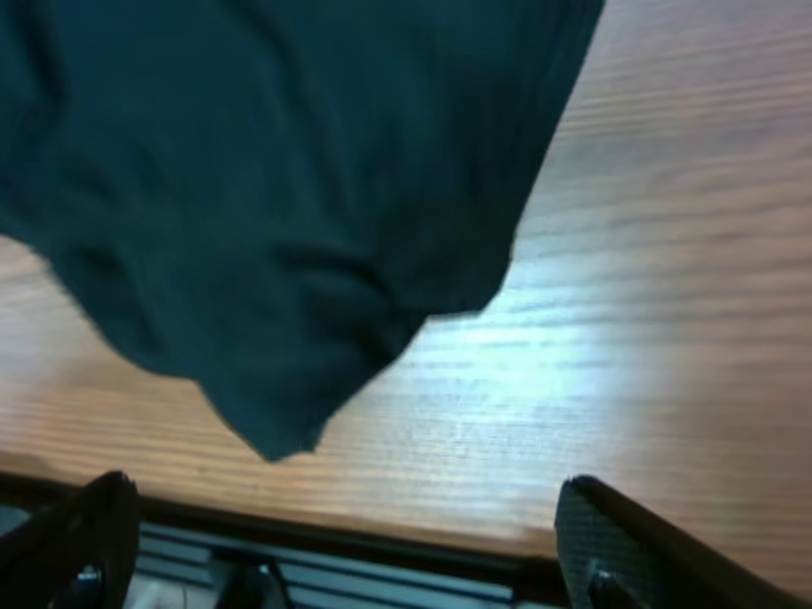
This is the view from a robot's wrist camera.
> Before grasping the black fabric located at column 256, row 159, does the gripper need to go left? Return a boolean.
true
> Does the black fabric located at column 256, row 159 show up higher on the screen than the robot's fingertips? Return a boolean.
True.
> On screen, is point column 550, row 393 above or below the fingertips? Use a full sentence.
In the image, point column 550, row 393 is above the fingertips.
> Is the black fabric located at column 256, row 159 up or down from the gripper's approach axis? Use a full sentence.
To aim directly at the black fabric located at column 256, row 159, the end effector must shift, in its own frame, up.
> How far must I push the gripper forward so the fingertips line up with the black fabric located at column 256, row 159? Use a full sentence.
Depth-wise, along the approach, the black fabric located at column 256, row 159 lies in front of the fingers by 0.152 metres.
